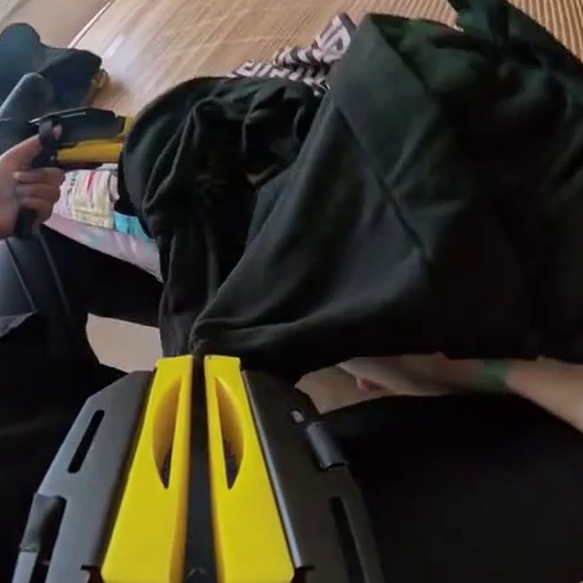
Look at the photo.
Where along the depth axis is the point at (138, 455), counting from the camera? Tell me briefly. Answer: Roughly 7.1cm.
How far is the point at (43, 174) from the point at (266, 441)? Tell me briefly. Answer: ~37.7cm
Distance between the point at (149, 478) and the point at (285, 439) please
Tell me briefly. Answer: My estimate is 3.4cm.
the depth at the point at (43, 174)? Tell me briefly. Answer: 31.2cm or so.
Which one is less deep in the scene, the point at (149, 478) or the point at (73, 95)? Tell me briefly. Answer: Should be the point at (149, 478).
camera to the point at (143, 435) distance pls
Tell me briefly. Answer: Roughly 7.8cm.
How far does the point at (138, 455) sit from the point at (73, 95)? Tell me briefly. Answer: Best guess: 79.7cm.
